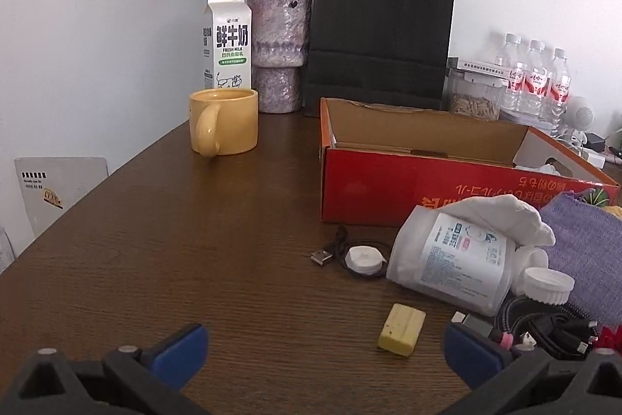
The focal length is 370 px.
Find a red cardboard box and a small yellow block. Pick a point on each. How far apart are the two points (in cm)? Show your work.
Red cardboard box: at (428, 181), depth ≈ 30.9 cm
Small yellow block: at (402, 329), depth ≈ 21.3 cm
Gap across the image ≈ 11.1 cm
Depth gap = 30.9 - 21.3 = 9.6 cm
Distance = √(gap across the image² + depth gap²) = √(11.1² + 9.6²) = 14.7 cm
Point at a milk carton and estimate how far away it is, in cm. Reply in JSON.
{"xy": [229, 40], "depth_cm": 56.4}
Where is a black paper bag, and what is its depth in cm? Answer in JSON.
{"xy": [379, 32], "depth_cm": 59.5}
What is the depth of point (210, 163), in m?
0.448
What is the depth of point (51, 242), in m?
0.278
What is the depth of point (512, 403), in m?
0.069
